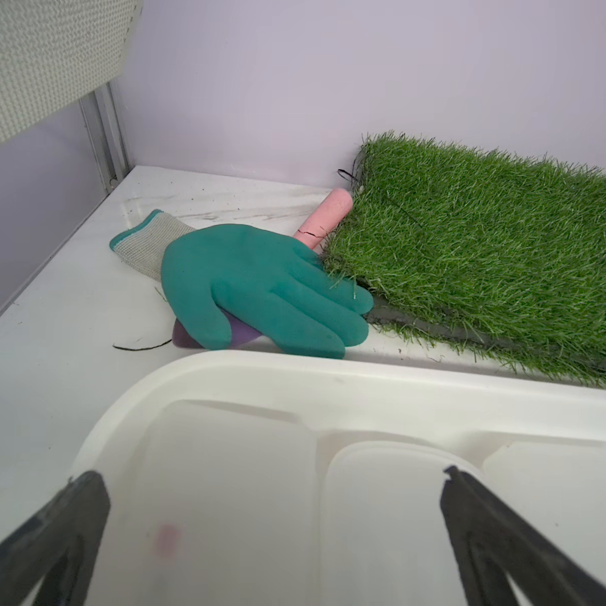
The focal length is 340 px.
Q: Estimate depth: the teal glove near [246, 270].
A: 0.264 meters
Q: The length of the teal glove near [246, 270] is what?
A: 0.156 meters
